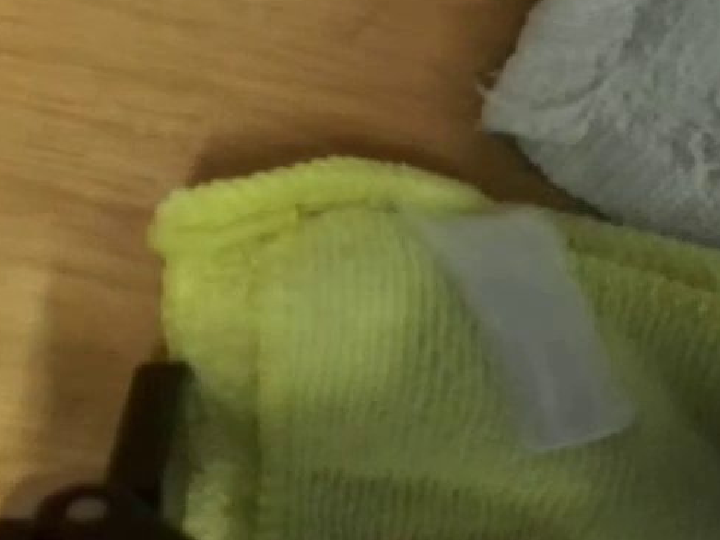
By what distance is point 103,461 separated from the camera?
0.563 ft

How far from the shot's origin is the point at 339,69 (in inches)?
6.19

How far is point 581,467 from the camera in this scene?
151mm

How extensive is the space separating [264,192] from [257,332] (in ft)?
0.065

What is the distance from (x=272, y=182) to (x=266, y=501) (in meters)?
0.045

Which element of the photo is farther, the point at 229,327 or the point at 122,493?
the point at 229,327

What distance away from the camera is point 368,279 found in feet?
0.488

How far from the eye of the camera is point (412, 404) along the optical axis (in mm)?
148

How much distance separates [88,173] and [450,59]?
0.185 feet

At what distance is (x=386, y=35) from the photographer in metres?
0.156

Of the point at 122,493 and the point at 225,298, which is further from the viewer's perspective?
the point at 225,298

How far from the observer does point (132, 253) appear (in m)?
0.163

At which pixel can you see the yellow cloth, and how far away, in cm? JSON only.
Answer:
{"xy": [374, 438], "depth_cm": 14.9}

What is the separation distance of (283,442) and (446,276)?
0.032m

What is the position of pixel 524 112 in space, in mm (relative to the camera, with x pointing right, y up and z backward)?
(23, 23, -155)

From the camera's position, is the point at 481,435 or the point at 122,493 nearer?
the point at 122,493

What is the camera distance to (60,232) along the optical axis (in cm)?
16.2

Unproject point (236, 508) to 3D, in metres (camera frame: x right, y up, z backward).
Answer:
(-0.018, -0.034, -0.152)
